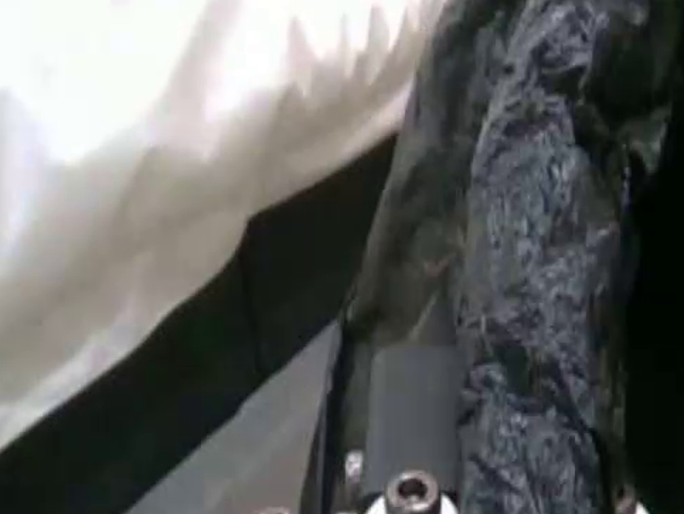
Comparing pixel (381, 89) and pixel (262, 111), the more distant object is pixel (381, 89).
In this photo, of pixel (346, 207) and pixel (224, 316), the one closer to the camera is pixel (224, 316).
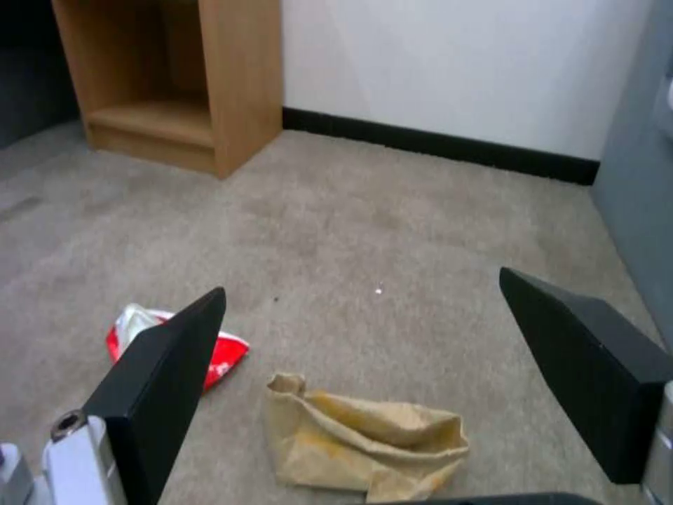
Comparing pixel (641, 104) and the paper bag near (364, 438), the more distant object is pixel (641, 104).
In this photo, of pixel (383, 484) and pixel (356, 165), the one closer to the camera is pixel (383, 484).
